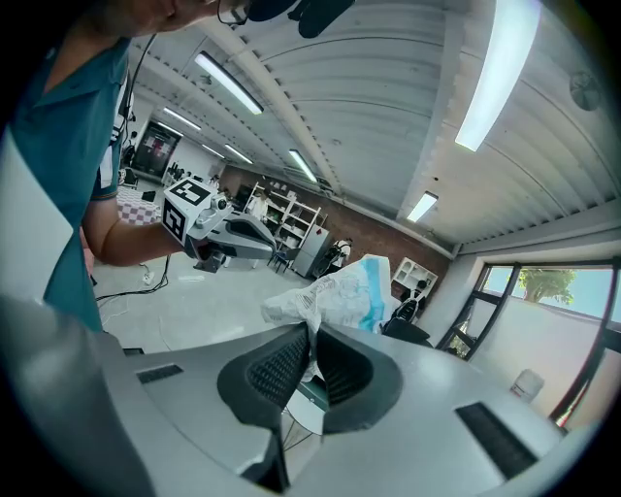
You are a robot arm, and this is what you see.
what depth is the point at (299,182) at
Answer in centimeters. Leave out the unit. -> 585
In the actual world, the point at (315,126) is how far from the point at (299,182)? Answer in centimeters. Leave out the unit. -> 345
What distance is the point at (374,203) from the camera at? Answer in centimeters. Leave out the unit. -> 480
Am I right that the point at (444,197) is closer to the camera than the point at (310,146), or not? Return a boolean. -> True
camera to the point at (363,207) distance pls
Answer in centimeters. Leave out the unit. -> 480
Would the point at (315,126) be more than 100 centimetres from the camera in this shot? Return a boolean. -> True
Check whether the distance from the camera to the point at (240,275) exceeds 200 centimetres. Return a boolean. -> True
